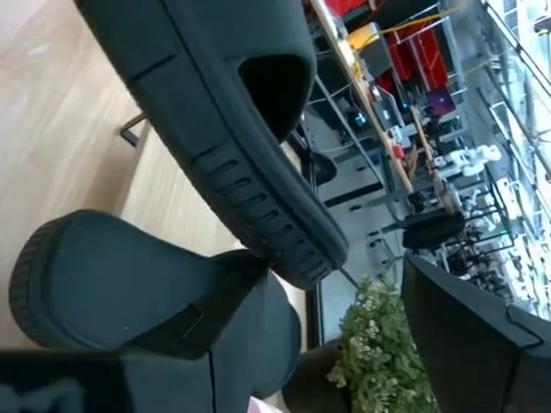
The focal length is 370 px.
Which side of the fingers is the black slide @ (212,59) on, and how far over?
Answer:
2.9 cm to the left
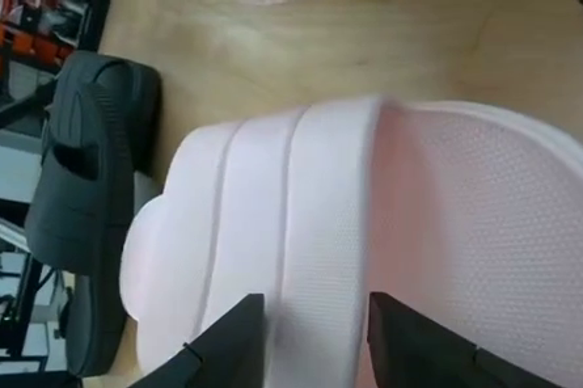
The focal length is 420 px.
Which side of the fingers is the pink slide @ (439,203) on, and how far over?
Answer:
3.0 cm to the right
